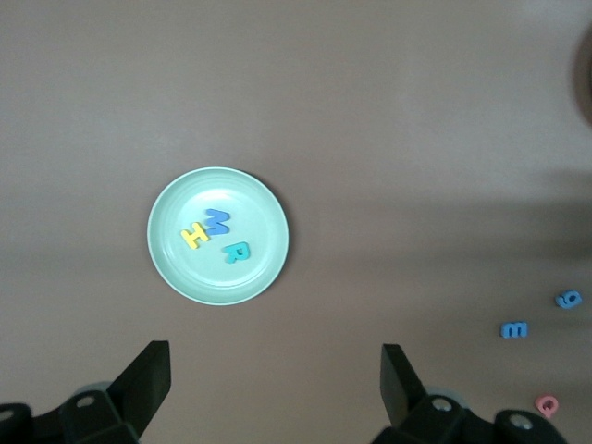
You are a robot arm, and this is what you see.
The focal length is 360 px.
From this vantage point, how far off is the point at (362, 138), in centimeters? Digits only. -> 51.5
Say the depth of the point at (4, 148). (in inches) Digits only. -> 20.0
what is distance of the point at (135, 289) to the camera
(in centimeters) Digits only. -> 54.3
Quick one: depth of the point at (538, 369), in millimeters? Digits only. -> 574
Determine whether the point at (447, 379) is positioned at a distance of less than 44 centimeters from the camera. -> no
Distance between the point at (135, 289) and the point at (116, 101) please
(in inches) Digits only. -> 10.8
